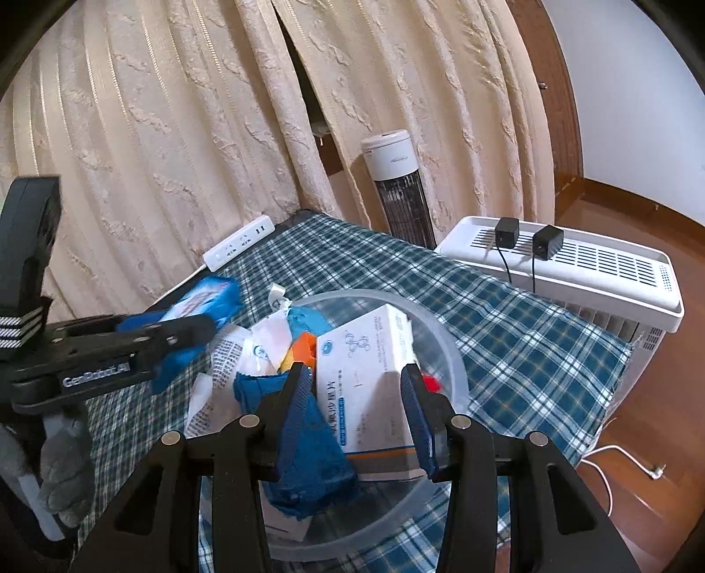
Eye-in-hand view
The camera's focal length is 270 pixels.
<question>Using depth, how far is the cracker packet @ (198,304) from the white tower heater @ (401,185)?
A) 94.8 cm
B) 55.4 cm</question>
<answer>B)</answer>
<question>Using depth, how far is the spot at (575,205) from the white power strip @ (238,247)?
A) 229.0 cm
B) 422.6 cm</question>
<answer>A)</answer>
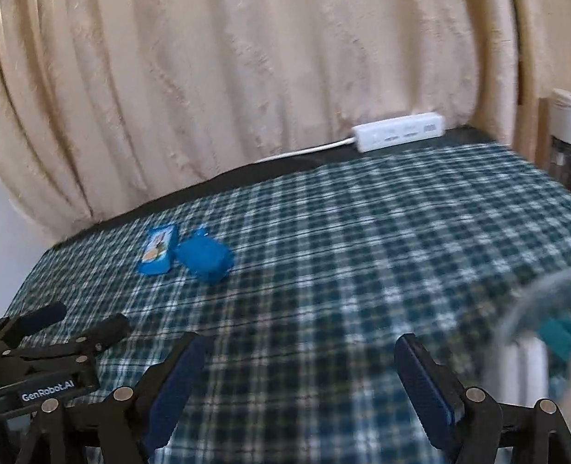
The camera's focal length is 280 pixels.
<question>Using depth, how far is the folded blue pouch @ (205,257) from the blue snack packet @ (158,250)?
A) 20.9 cm
B) 9.7 cm
C) 4.5 cm
D) 2.1 cm</question>
<answer>B)</answer>
<question>Using depth, how far is the white power strip @ (399,130) from the spot at (361,330)?
A) 69.5 cm
B) 40.5 cm
C) 13.8 cm
D) 23.6 cm</question>
<answer>B)</answer>
